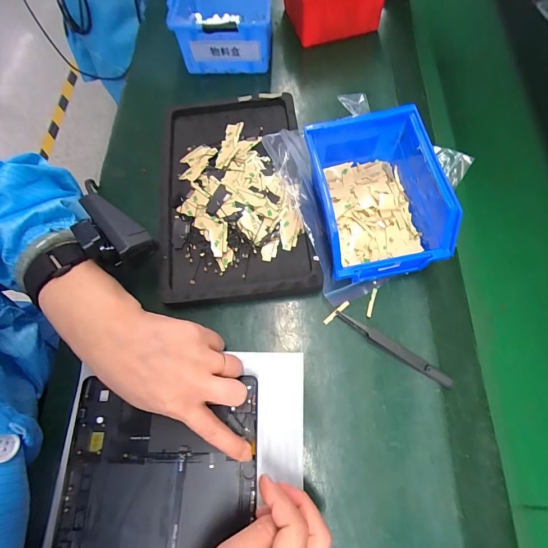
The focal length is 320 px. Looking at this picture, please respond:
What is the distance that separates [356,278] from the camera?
11.61 inches

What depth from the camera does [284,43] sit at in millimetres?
617

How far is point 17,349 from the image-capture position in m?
0.306

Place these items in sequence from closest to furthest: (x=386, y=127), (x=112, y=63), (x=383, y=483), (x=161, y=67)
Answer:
1. (x=383, y=483)
2. (x=386, y=127)
3. (x=161, y=67)
4. (x=112, y=63)

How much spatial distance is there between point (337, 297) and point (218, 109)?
28.9 centimetres

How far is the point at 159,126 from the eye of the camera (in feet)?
1.331

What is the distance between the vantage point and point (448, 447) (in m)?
0.261

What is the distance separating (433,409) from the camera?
0.890 feet

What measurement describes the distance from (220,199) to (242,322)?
0.131 metres

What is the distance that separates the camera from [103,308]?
235 mm

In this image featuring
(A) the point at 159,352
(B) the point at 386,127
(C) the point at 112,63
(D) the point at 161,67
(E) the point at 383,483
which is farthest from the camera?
(C) the point at 112,63

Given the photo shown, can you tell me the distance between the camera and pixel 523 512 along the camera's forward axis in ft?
0.823

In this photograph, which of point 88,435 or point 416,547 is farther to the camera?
point 88,435

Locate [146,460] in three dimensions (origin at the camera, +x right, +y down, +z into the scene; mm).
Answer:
(-107, 156, 264)

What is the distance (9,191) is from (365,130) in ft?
1.027

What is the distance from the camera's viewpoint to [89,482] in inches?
10.22

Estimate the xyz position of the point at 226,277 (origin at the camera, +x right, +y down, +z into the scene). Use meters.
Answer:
(-0.046, 0.004, 0.308)

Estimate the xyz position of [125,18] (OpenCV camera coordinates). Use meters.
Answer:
(-0.339, -0.582, 0.720)

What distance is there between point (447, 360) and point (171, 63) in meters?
0.547

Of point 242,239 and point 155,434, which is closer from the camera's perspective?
point 155,434

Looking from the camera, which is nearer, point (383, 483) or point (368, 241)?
point (383, 483)

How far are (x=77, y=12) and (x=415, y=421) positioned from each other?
0.981 meters

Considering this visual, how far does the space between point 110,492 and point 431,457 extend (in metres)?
0.264
